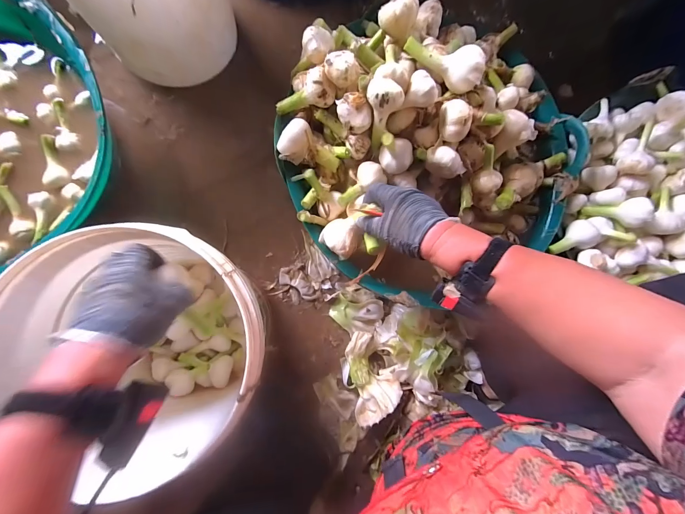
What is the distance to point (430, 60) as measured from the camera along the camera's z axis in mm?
417

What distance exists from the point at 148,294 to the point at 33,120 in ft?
1.724

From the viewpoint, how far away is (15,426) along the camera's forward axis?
18.5 centimetres

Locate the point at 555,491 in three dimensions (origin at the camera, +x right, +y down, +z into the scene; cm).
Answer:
(13.2, 14.6, 18.3)

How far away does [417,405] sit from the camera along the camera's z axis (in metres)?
0.590

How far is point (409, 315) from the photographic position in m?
0.594

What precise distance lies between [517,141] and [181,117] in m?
0.652

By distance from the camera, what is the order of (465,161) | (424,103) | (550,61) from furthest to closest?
1. (550,61)
2. (465,161)
3. (424,103)

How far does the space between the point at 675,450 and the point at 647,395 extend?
41 millimetres

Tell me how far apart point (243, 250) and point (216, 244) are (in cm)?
5.4

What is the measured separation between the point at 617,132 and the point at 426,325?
0.501m

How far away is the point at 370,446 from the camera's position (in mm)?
576

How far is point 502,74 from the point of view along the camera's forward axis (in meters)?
0.518

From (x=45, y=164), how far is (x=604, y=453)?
32.38 inches

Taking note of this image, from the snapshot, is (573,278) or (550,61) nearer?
(573,278)

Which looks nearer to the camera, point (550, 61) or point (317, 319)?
point (317, 319)

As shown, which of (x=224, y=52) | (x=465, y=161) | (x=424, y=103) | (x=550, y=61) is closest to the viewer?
(x=424, y=103)

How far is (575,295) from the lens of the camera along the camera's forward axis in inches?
9.97

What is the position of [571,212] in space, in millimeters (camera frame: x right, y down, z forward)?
(414, -80, 533)

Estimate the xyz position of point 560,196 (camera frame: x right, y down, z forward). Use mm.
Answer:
(384, -105, 520)

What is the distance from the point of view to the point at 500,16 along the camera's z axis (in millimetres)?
727

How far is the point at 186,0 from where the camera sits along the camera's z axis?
18.48 inches

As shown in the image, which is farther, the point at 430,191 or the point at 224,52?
the point at 224,52
